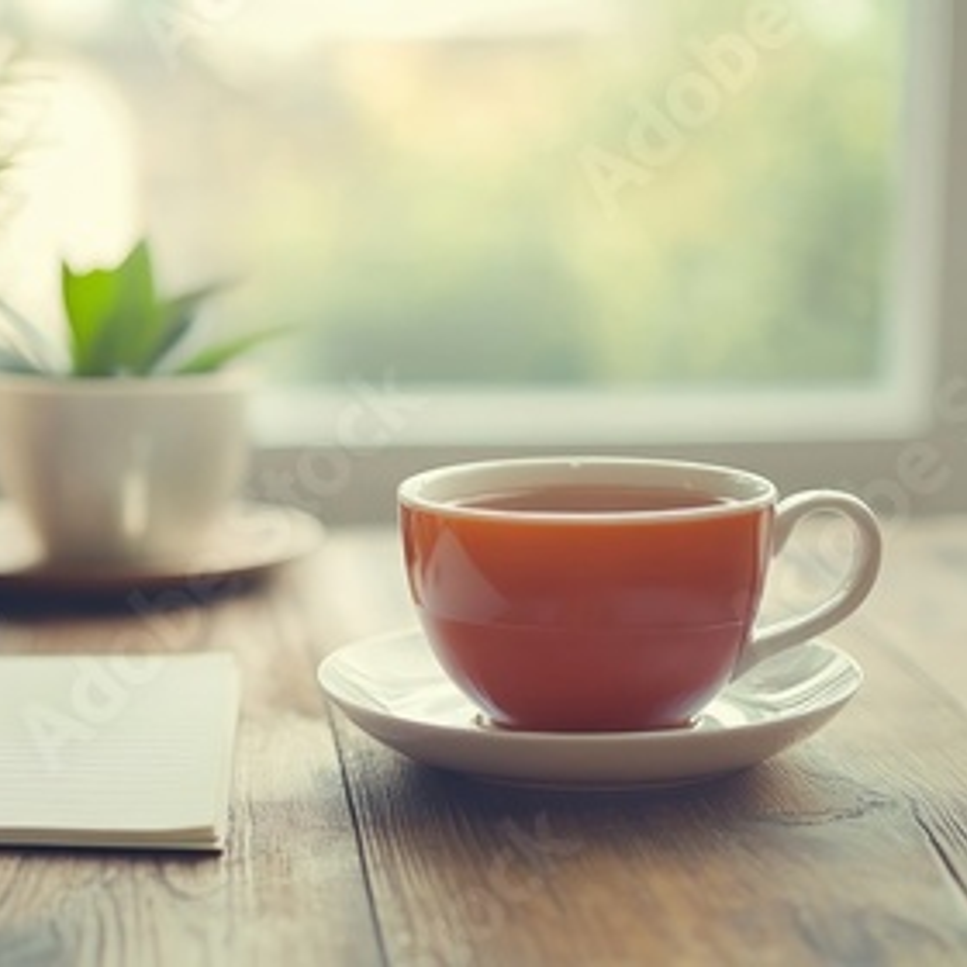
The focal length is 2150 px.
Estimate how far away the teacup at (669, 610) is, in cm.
80.1
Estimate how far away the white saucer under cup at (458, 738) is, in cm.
79.2
